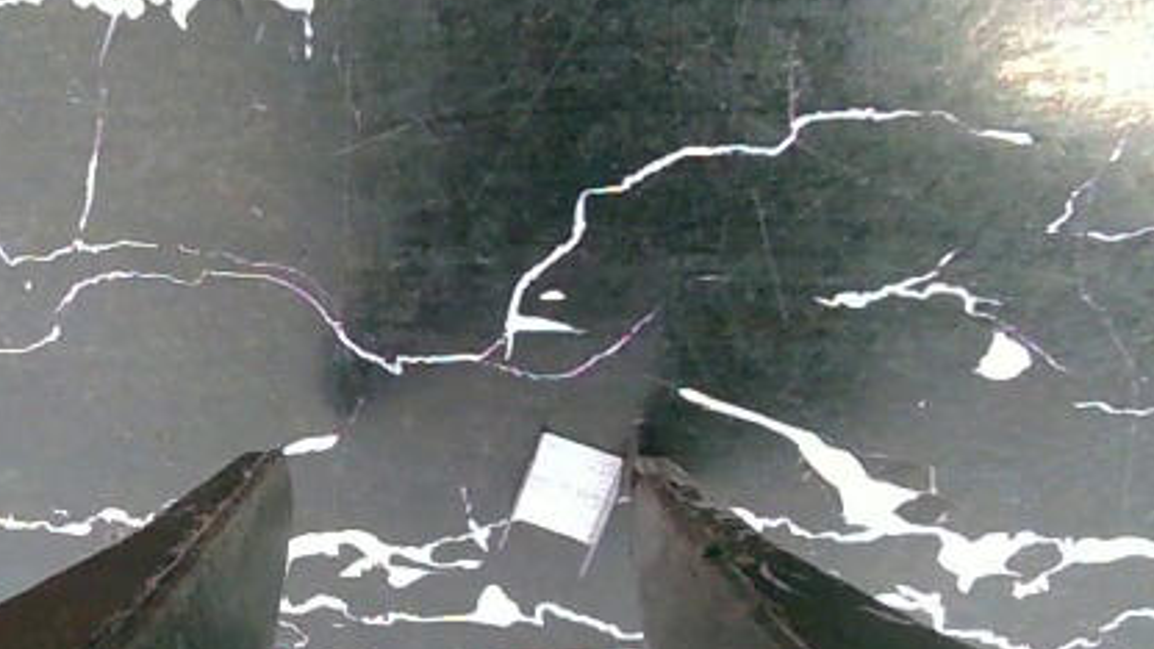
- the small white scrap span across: 13 mm
